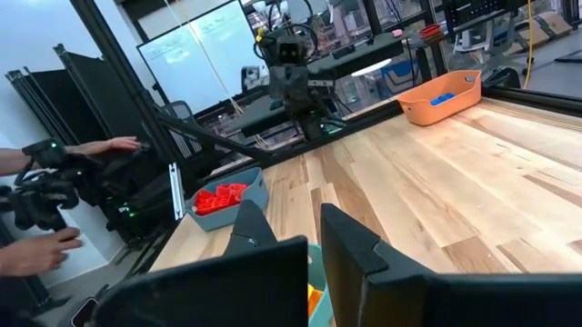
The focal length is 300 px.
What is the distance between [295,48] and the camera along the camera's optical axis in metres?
0.57

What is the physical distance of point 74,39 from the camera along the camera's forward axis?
2.82 metres

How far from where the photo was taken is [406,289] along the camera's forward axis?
0.151ft

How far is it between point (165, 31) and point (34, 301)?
286.3 centimetres

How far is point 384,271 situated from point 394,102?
77.4cm

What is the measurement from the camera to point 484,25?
2.79 m

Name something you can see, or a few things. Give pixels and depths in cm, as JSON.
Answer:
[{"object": "red plastic blocks", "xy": [218, 196], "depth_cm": 58.2}, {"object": "small orange plastic tray", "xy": [456, 103], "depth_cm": 58.6}]

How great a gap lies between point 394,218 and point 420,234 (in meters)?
0.05

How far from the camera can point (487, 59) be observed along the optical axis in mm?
3036

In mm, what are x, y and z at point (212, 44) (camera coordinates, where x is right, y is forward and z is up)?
(-876, 3062, 1244)

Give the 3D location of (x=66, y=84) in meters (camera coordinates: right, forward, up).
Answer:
(-1.988, 2.531, 0.689)

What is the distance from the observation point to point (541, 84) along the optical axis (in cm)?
251.4

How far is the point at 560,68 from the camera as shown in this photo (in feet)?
8.75

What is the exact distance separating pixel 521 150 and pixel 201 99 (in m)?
3.23

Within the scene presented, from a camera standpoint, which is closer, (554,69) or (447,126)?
(447,126)

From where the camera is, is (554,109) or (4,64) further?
(4,64)

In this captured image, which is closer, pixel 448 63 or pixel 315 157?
pixel 315 157

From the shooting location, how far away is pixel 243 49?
10.142 feet
